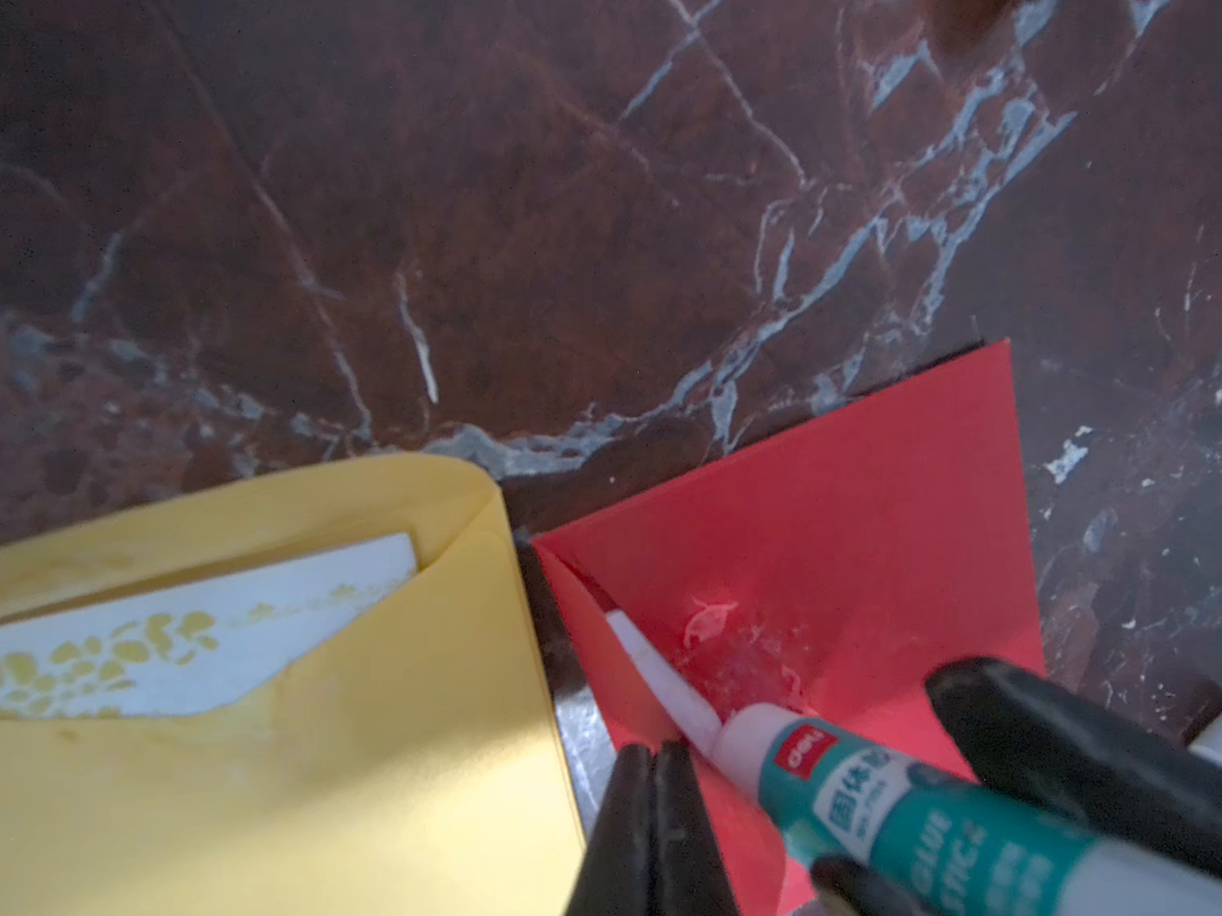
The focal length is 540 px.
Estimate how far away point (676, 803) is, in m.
0.078
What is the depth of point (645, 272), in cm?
9.9
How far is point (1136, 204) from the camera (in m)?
0.124
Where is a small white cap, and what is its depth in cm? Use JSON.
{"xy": [744, 743], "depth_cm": 9.4}
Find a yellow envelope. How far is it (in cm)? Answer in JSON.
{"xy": [357, 810], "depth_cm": 10.1}
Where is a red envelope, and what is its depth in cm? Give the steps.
Pixel: (828, 564)
Edge pixels: (605, 719), (1028, 540)
Size in the image = √((1028 − 605)² + (719 − 540)²) = 459 px
Actual size ≈ 11.0 cm
Depth = focal length × actual size / size in the image = 540 × 11.0 / 459 = 12.9 cm
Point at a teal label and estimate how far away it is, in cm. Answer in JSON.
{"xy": [982, 852], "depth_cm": 6.2}
